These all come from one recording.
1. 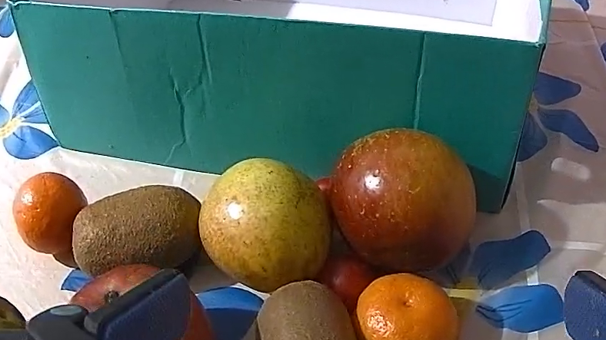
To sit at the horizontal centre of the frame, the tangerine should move left.
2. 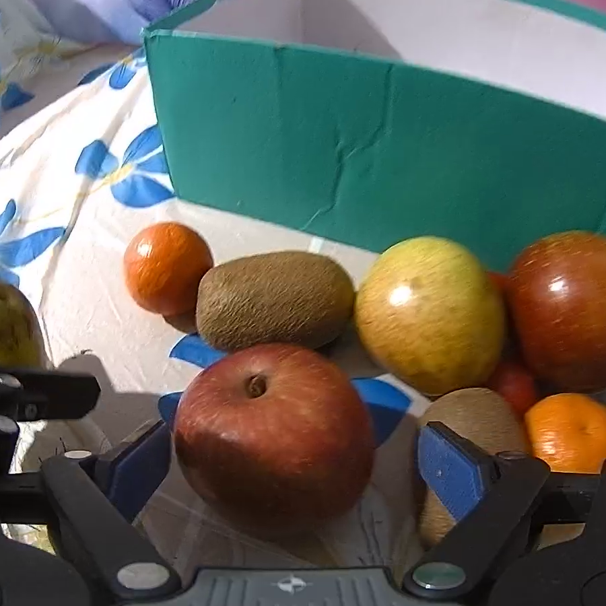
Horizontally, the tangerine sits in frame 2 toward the left.
